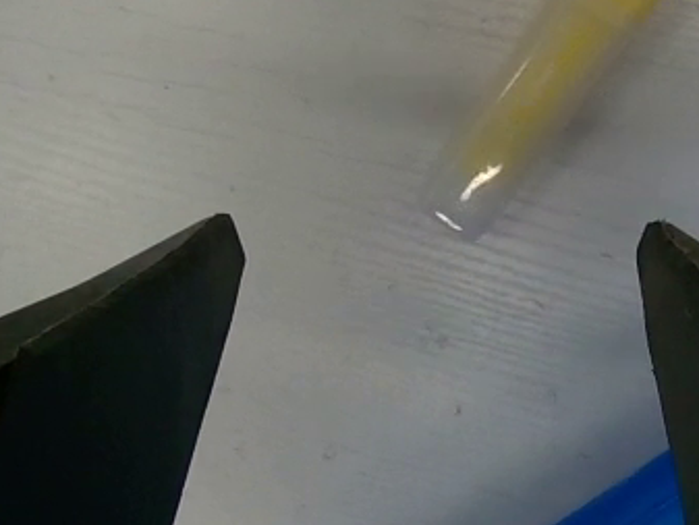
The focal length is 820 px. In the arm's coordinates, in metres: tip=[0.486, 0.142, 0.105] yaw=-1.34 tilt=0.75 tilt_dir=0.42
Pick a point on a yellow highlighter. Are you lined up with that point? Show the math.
Yellow highlighter: at (585, 36)
Spot straight below the gripper: (497, 172)
Offset right in the image ~ 0.024 m
Offset up in the image ~ 0.037 m
Image right, in the arm's axes = (cos(yaw), sin(yaw)) = (cos(-1.34), sin(-1.34)) = (0.229, -0.973)
Image up, in the arm's axes = (-sin(yaw), cos(yaw)) = (0.973, 0.229)
Move = offset right * image right + offset up * image up = 0.024 * (0.229, -0.973) + 0.037 * (0.973, 0.229) = (0.041, -0.015) m
Goal = tip + move = (0.486, 0.142) + (0.041, -0.015) = (0.527, 0.127) m
Length of the move = sqrt(0.041**2 + (-0.015)**2) = 0.044 m
Lined up (within 0.02 m)? 0.044 >= 0.02, so no
